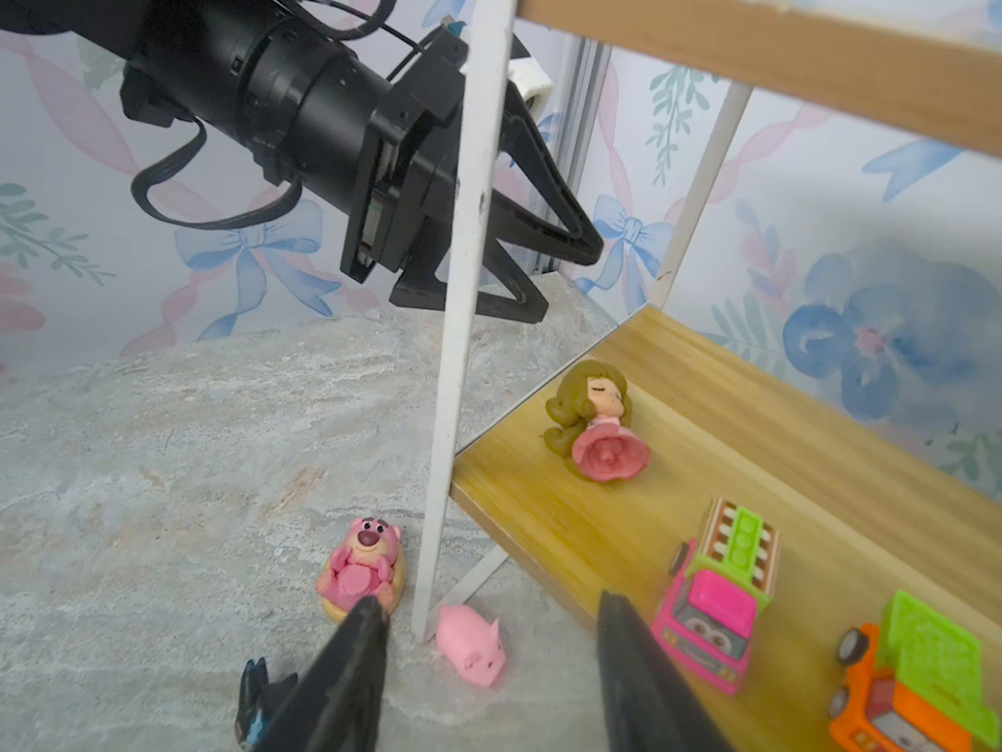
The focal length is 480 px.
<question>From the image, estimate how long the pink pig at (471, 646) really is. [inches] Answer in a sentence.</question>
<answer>Measured end to end, the pink pig at (471, 646) is approximately 1.8in.</answer>
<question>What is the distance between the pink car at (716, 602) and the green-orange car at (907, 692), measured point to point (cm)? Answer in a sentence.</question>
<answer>In the real scene, the pink car at (716, 602) and the green-orange car at (907, 692) are separated by 5.7cm, point to point.</answer>
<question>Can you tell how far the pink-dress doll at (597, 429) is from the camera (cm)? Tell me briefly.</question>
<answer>The depth of the pink-dress doll at (597, 429) is 20.1cm.</answer>
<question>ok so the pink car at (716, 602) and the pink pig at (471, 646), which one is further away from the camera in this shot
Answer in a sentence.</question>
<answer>Seen from the camera, of the pink car at (716, 602) and the pink pig at (471, 646) the further one is the pink pig.</answer>
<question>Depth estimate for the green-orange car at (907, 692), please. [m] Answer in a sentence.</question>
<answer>The green-orange car at (907, 692) appears at a camera distance of 0.145m.</answer>
